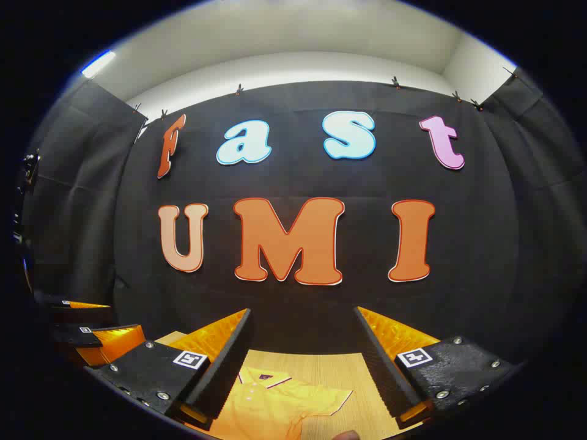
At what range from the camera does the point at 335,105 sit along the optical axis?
591mm

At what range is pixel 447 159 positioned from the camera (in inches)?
19.33

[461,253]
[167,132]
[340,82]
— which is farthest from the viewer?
[167,132]

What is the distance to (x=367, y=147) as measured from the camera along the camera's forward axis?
563 millimetres

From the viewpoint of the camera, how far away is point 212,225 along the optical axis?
2.166 feet

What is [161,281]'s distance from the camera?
0.65 meters

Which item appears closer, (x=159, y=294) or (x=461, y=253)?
(x=461, y=253)

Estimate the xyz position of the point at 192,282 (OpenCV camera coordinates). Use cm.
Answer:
(-40.1, 27.5, 66.7)

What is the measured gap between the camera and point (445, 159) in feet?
1.62

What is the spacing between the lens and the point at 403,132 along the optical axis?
537mm

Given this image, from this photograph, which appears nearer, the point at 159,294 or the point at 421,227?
the point at 421,227

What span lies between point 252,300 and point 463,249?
78.9 centimetres

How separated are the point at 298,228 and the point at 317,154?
27.6cm

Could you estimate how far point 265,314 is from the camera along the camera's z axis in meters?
0.62

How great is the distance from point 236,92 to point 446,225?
1049 mm

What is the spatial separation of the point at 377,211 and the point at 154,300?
98.8cm

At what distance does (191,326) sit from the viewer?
66.6 cm

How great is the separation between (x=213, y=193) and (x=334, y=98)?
60.8 cm

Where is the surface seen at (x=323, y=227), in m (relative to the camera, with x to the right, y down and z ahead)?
(0.092, 0.026, 0.588)

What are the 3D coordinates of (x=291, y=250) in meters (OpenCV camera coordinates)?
(-0.007, 0.107, 0.605)

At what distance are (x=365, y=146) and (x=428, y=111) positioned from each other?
35.5 centimetres

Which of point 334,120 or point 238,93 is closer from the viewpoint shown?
point 334,120

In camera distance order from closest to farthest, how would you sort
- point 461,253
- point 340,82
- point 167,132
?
1. point 461,253
2. point 340,82
3. point 167,132
